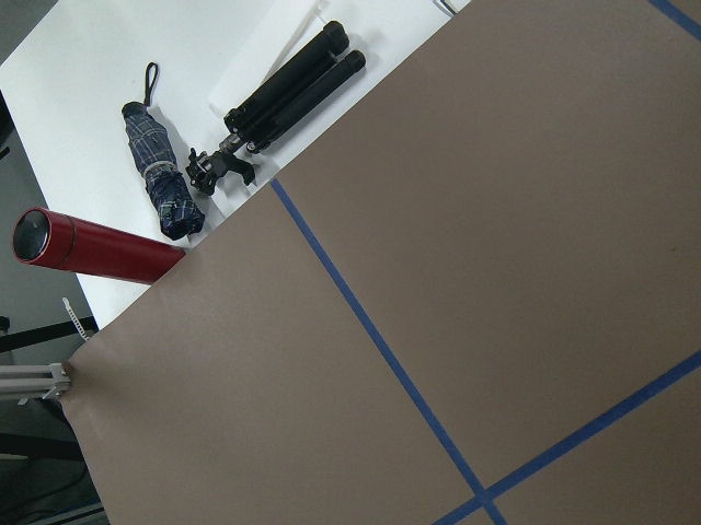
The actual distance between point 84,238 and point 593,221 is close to 54 cm.
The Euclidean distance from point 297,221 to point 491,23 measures 29 cm.
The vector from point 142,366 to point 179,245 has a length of 20 cm.
